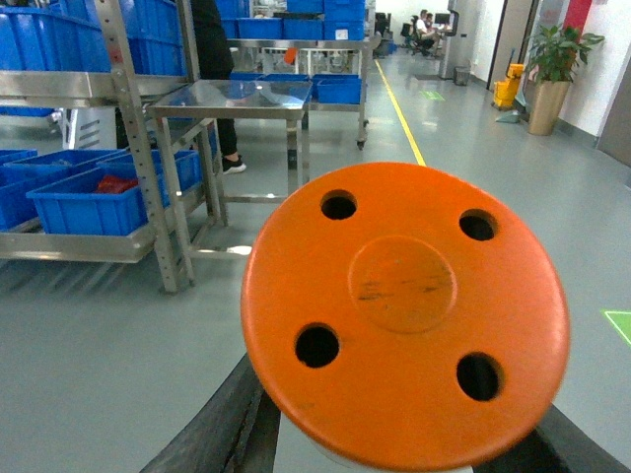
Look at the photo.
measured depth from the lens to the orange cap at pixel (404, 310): 0.077 meters
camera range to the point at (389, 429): 0.070 meters
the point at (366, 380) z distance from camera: 0.074 meters
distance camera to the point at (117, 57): 1.234 meters
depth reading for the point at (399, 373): 0.075 meters
